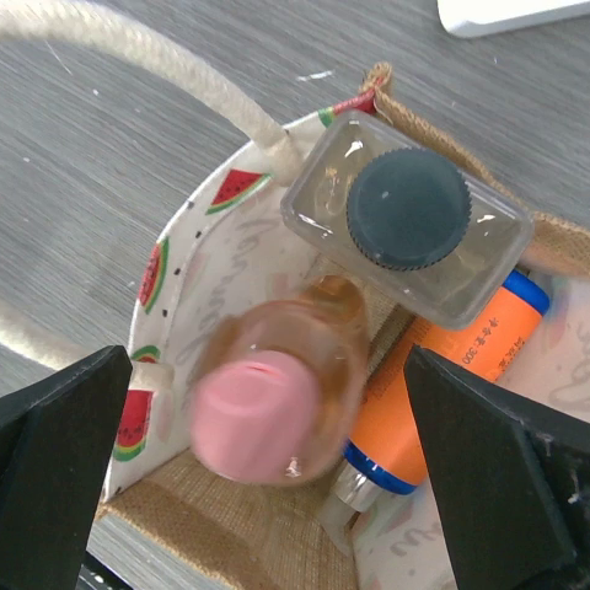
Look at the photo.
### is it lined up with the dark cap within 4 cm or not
No.

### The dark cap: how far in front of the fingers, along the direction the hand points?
Approx. 2.3 cm.

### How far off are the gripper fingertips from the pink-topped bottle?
Approx. 3.1 cm.

